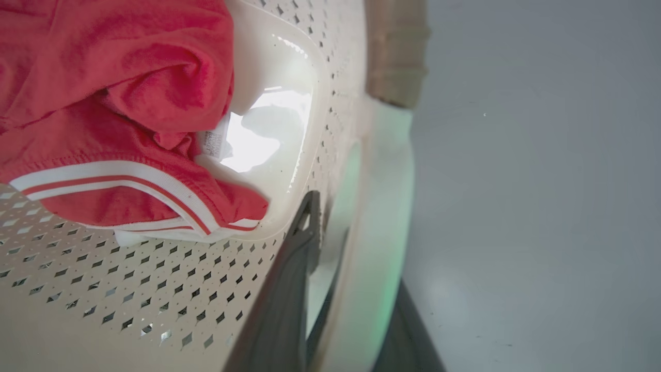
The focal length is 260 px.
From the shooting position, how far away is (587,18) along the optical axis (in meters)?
0.253

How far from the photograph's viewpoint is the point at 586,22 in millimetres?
254
